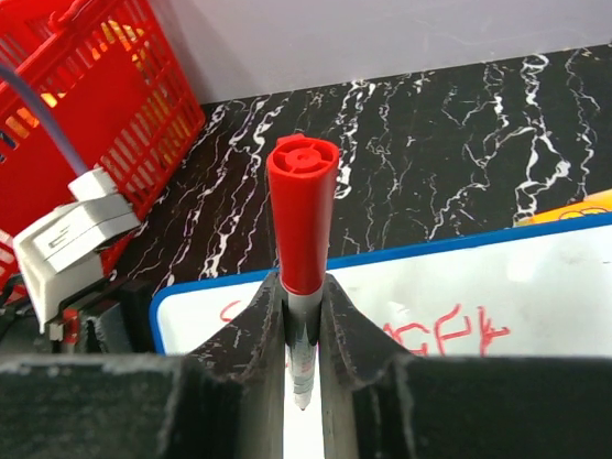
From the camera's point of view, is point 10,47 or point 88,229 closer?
point 88,229

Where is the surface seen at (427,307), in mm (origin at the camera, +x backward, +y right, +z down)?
(-214, 60, 39)

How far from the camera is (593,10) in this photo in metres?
0.449

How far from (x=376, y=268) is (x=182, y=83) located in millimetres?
506

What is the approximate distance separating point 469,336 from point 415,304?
29mm

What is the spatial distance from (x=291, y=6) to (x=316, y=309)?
0.521 meters

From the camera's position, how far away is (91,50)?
495mm

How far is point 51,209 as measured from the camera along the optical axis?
461 millimetres

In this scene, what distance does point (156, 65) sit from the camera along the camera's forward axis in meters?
0.571

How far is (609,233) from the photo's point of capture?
0.611ft

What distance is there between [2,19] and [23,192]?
0.396 m

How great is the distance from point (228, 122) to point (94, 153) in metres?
0.220

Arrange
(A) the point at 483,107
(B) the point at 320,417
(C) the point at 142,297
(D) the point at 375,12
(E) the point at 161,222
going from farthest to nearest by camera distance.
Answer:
(E) the point at 161,222, (D) the point at 375,12, (A) the point at 483,107, (C) the point at 142,297, (B) the point at 320,417

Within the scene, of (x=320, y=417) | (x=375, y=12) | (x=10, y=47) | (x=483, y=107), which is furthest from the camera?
(x=10, y=47)

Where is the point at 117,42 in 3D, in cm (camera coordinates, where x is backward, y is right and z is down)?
(-50.9, -22.4, -22.2)

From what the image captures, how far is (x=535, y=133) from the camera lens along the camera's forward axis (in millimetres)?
433

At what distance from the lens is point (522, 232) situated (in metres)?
0.197

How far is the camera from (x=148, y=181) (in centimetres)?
58.4

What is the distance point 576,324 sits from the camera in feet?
0.630

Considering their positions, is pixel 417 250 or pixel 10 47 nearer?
pixel 417 250

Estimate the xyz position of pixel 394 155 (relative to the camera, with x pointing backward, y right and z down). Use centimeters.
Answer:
(-48.8, 10.0, -8.3)

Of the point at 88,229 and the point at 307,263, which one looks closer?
the point at 307,263

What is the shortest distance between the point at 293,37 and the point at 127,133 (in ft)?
0.823
